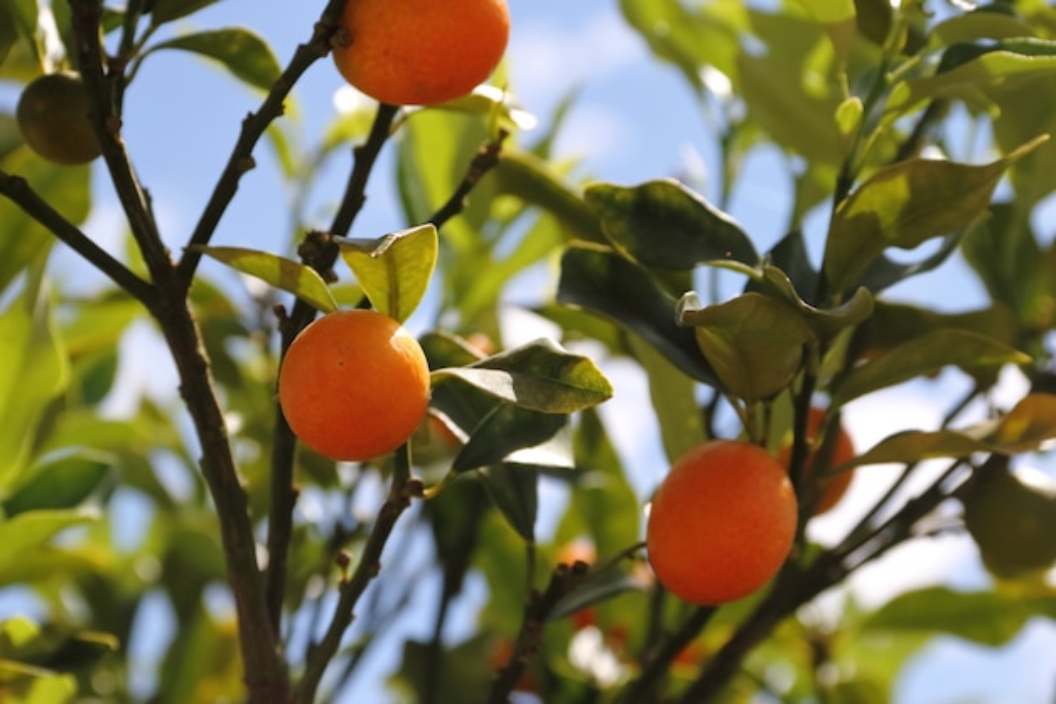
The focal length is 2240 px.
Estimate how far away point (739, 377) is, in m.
0.472
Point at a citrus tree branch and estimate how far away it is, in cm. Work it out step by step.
Position in the image: (287, 338)
Opposite edges: (272, 627), (383, 105)
Apparent size = sqrt((383 - 272)**2 + (627 - 105)**2) = 534 px
Real size ~ 11.1 cm
Depth = focal length * real size / apparent size = 2240 * 11.1 / 534 = 46.6 cm
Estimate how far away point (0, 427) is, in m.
0.590
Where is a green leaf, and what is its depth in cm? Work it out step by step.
Position in the image: (908, 211)
Opposite edges: (825, 255), (1043, 139)
Apparent size = sqrt((1043 - 825)**2 + (255 - 139)**2) = 247 px
Real size ~ 5.2 cm
Depth = focal length * real size / apparent size = 2240 * 5.2 / 247 = 47.2 cm
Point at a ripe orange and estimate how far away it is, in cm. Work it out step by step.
Position in the image: (721, 522)
Opposite edges: (682, 598), (759, 448)
Apparent size = sqrt((759 - 682)**2 + (598 - 448)**2) = 169 px
Real size ~ 3.4 cm
Depth = focal length * real size / apparent size = 2240 * 3.4 / 169 = 45.1 cm
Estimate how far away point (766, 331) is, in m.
0.454
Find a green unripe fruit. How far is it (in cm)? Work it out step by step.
Position in the image: (58, 119)
Opposite edges: (41, 76), (76, 164)
Apparent size = sqrt((76 - 41)**2 + (164 - 76)**2) = 95 px
Real size ~ 2.0 cm
Depth = focal length * real size / apparent size = 2240 * 2.0 / 95 = 47.2 cm
